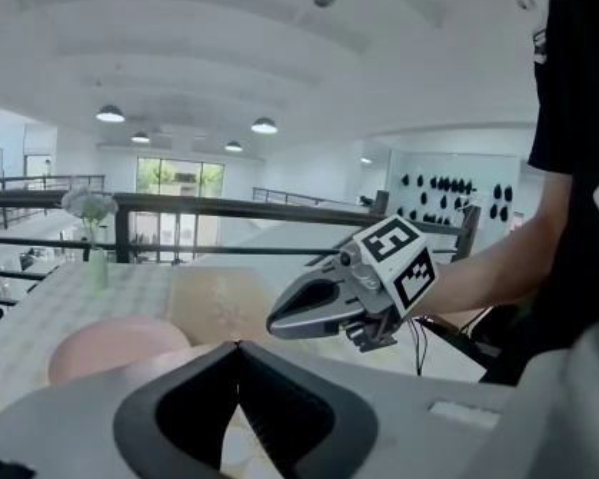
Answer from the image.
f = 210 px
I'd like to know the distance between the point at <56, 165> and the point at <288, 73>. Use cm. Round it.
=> 523cm
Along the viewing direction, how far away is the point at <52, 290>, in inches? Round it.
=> 14in
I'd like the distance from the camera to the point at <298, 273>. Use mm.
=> 958mm
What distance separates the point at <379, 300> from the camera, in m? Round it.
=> 0.23m
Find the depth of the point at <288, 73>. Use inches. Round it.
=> 133in
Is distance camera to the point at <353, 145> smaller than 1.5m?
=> no
